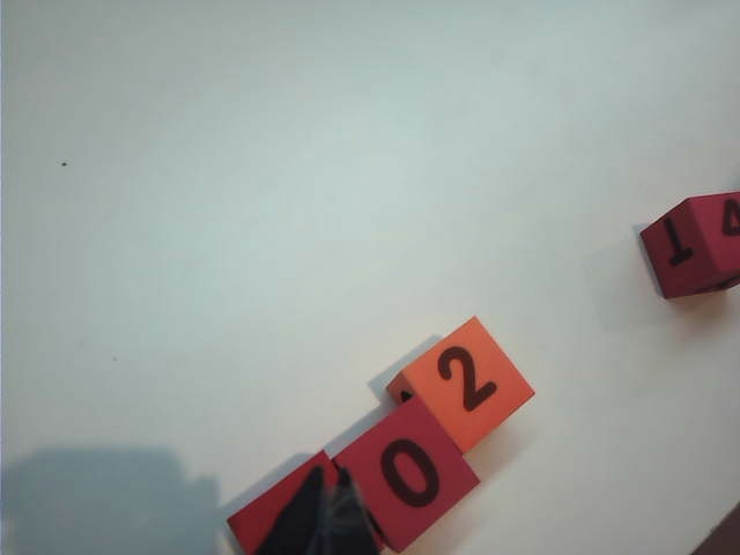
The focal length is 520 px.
1. Which side, right or left, should the arm veer to deliberately nudge the red block at pixel column 692, row 245?
right
2. From the camera's view, which of the two is not the rightmost: the orange block at pixel column 464, row 378 or the red block at pixel column 692, row 245?
the orange block
